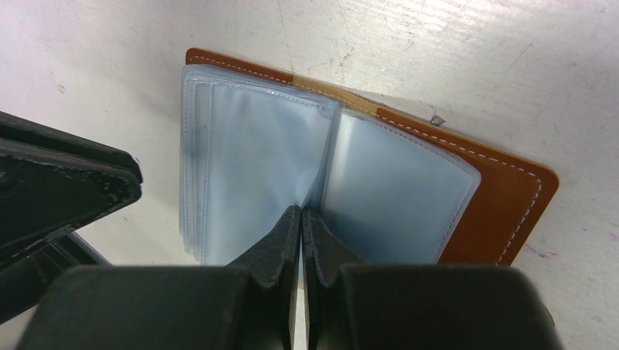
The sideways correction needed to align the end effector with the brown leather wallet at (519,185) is 3 in right.
